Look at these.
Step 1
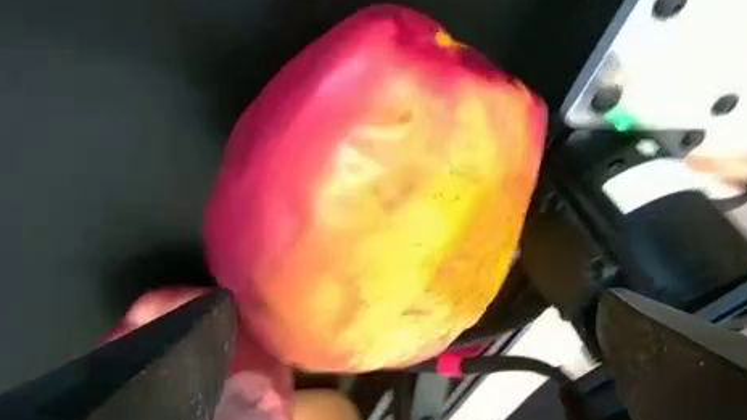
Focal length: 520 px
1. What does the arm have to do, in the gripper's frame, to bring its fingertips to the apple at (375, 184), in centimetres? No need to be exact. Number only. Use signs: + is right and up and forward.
(-1, 3, 1)
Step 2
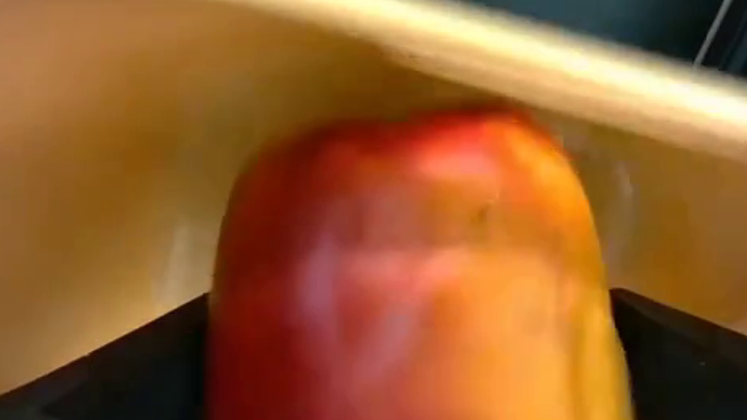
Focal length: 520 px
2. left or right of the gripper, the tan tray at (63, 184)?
left
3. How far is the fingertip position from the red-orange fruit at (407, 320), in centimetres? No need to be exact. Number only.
4
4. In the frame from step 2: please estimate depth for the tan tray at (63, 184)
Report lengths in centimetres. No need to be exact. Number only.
12
